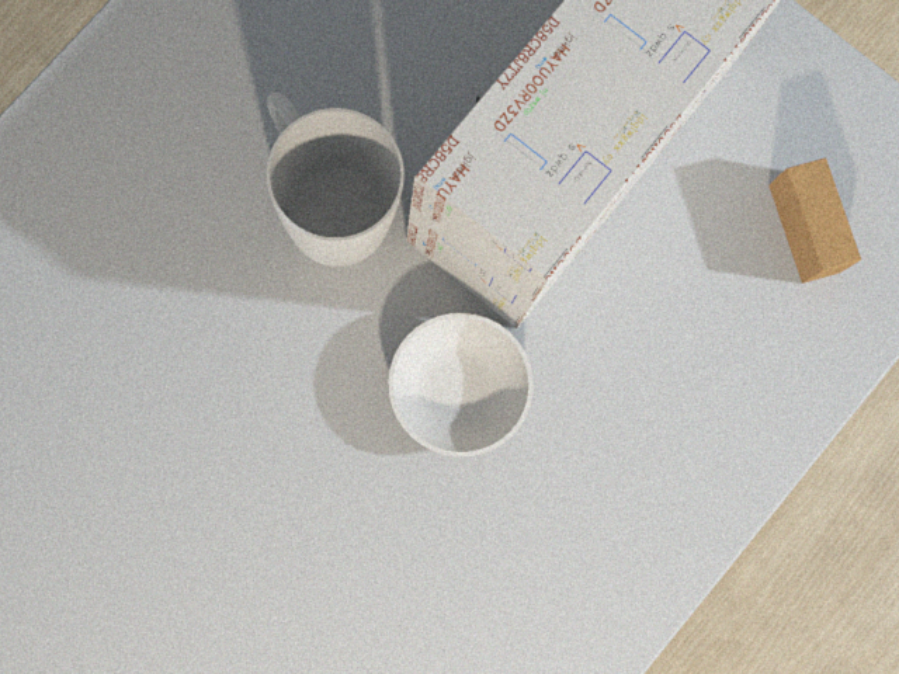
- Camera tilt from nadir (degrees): 10
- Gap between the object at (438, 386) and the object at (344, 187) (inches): 2
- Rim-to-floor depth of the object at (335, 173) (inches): 4
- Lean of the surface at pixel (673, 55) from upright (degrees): 90
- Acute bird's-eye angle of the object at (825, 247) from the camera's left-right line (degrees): 74
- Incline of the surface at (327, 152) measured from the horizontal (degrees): 85
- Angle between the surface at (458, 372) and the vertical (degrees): 90
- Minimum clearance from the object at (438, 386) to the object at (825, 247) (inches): 8
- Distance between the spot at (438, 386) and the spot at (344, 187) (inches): 6
